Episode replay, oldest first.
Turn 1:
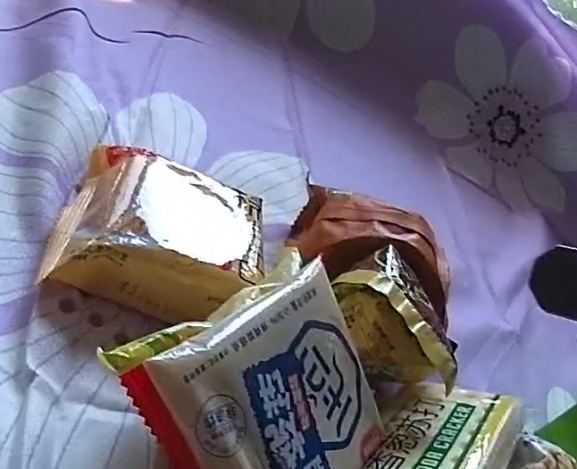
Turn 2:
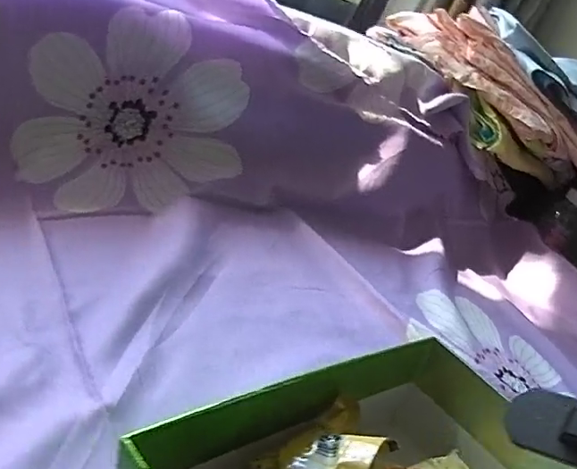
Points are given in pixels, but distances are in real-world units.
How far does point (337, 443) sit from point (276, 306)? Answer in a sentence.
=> Point (276, 306) and point (337, 443) sit about 7.3 inches from each other.
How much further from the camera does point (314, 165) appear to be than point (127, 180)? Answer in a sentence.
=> The depth of point (314, 165) minus the depth of point (127, 180) comes out to 3.3 inches.
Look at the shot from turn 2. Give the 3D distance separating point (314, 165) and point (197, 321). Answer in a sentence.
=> The segment joining point (314, 165) and point (197, 321) has a length of 10.8 inches.
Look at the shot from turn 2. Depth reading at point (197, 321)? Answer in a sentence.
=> Measured from the camera, point (197, 321) is 14.1 inches away.
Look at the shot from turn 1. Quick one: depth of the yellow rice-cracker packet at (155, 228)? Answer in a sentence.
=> From where the picture was taken, the yellow rice-cracker packet at (155, 228) is about 7.6 inches away.
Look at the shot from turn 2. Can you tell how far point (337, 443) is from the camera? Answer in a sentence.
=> From the lens, point (337, 443) is about 8.7 inches away.
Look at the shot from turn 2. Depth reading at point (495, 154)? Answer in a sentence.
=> The distance between the lens and point (495, 154) is 28.1 inches.
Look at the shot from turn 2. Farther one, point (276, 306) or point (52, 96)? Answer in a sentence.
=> Measured from the camera, the farther of point (276, 306) and point (52, 96) is point (52, 96).
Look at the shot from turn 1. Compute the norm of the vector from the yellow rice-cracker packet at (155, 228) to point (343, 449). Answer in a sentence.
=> As the crow flies, the yellow rice-cracker packet at (155, 228) to point (343, 449) is 3.9 inches.
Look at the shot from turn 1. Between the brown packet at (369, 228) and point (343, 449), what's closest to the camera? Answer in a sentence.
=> Of the brown packet at (369, 228) and point (343, 449), the shallower in depth is point (343, 449).
